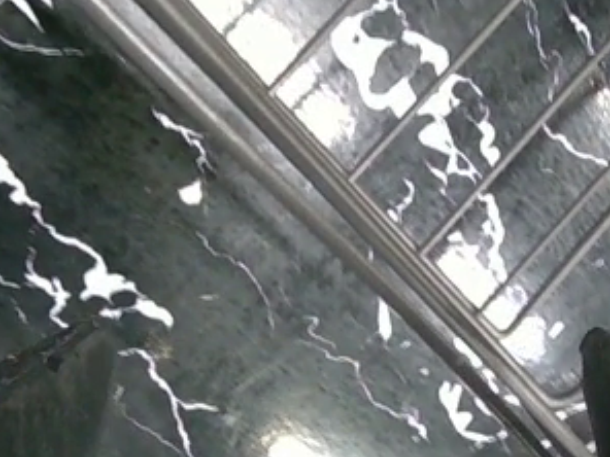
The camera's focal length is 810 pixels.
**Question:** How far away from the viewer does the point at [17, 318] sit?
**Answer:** 19.6 cm

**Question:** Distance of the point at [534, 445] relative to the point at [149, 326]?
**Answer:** 15.9 cm

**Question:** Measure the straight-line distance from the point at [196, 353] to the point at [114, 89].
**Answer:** 7.5 cm

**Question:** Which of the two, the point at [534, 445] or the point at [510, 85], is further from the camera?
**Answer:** the point at [534, 445]

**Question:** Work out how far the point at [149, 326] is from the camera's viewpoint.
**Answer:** 21.1 cm

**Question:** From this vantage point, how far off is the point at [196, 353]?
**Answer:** 22.0 cm

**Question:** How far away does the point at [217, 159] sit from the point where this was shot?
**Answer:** 20.2 cm

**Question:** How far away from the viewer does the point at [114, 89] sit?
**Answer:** 18.6 cm

